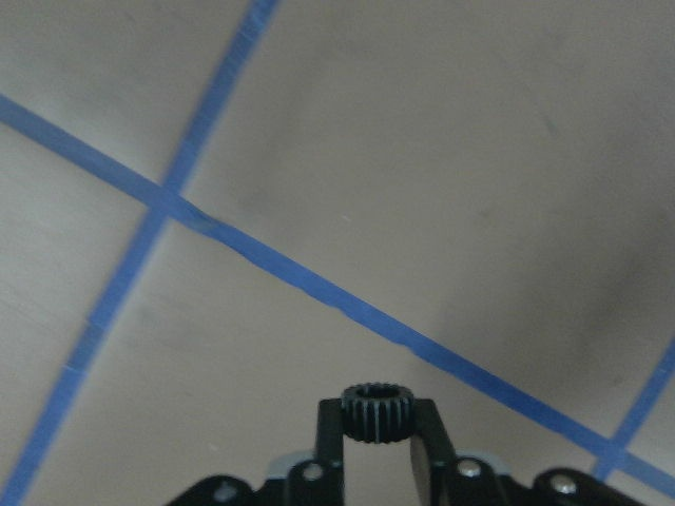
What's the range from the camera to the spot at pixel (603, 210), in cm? 22.4 cm.
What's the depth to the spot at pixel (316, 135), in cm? 21.3 cm.
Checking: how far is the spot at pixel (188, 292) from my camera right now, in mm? 218 mm.
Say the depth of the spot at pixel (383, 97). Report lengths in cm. 21.2 cm.
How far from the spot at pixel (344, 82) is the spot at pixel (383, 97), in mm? 18 mm.
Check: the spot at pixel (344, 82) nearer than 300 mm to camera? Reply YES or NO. YES.
